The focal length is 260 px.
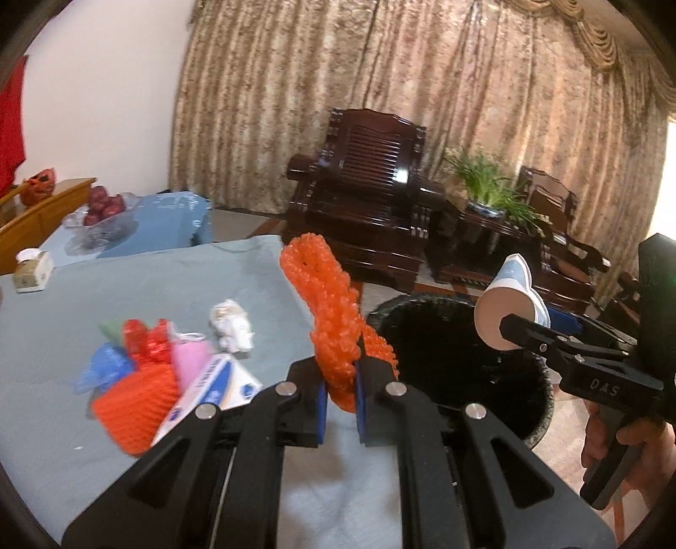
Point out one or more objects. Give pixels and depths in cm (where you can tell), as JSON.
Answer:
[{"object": "grey-blue tablecloth", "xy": [127, 287], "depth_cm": 36.8}, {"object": "bumpy orange foam fruit net", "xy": [334, 313]}]

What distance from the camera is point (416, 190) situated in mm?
1278

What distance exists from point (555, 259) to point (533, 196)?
65.7 cm

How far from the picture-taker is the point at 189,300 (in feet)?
1.262

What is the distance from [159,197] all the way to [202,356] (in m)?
0.901

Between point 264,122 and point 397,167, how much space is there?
1172mm

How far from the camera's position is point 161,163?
1865 millimetres

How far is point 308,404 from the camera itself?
7.5 centimetres

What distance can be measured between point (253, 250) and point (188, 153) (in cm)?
221.7

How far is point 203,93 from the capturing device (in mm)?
1667

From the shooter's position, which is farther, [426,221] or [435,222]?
[435,222]

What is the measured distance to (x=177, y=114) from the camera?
175.2 cm

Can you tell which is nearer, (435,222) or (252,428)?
(252,428)

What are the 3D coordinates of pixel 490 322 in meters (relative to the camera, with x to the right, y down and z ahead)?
(0.106, 0.032, 0.159)

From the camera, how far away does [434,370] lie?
505 mm

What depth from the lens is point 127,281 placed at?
1.245ft

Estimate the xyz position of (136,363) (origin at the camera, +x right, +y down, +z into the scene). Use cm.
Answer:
(-22.0, 9.4, 20.5)

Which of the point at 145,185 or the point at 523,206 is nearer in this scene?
the point at 523,206
